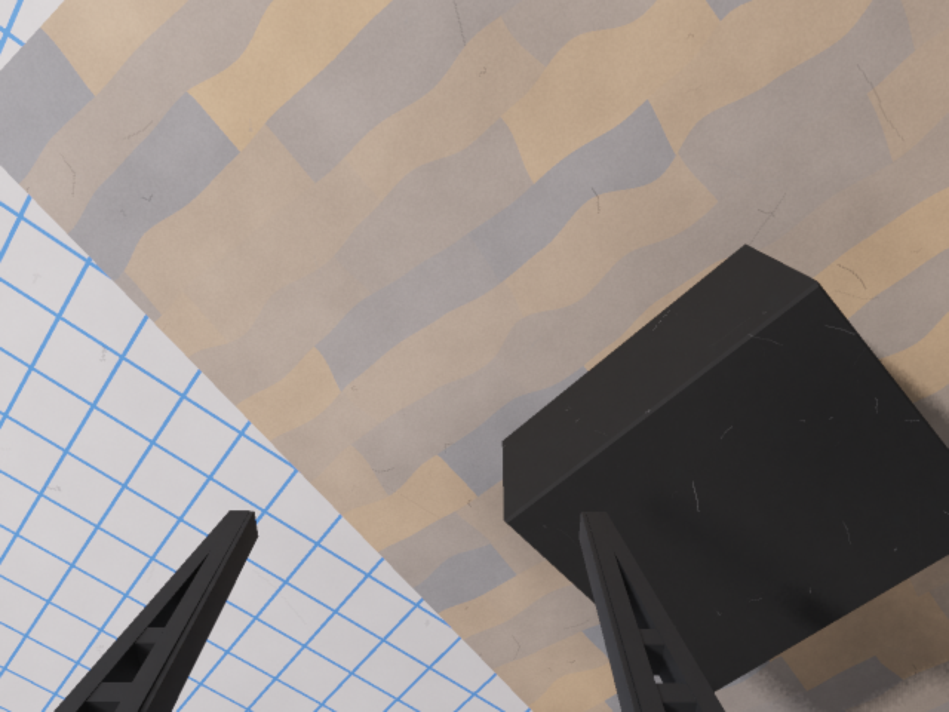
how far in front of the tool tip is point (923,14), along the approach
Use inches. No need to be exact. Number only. 3
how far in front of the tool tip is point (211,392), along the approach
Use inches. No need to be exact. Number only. 3
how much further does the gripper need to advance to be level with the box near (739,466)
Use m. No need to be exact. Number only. 0.04
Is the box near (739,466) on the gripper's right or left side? right
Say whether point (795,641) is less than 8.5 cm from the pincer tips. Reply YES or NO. NO.
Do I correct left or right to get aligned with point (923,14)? right
